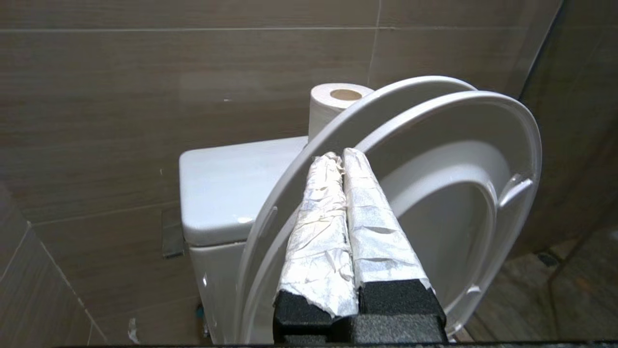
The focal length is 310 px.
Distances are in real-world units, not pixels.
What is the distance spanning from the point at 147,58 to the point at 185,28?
6.9 centimetres

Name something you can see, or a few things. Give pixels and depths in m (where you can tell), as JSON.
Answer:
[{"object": "cistern", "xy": [231, 188], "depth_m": 0.383}, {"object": "toilet paper roll", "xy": [338, 109]}]

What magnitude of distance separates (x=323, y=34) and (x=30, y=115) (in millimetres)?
445

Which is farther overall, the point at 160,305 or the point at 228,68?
the point at 160,305

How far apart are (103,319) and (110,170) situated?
39.3 cm

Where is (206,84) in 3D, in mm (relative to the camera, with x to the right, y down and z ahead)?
(-160, -146, 493)

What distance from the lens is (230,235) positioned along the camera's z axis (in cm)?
34.1

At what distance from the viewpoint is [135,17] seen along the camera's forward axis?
41.2 cm

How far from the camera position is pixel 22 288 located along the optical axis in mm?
486

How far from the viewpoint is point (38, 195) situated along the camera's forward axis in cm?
49.9

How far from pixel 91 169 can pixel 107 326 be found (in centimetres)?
41.8

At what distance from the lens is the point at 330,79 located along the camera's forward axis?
1.846ft

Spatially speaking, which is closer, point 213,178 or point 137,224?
point 213,178

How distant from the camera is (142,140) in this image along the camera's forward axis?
1.662 feet

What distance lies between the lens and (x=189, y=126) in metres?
0.520

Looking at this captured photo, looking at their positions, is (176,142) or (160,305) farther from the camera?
(160,305)

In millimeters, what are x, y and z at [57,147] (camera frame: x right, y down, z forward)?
(-379, -46, 470)

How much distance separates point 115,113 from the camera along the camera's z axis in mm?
471
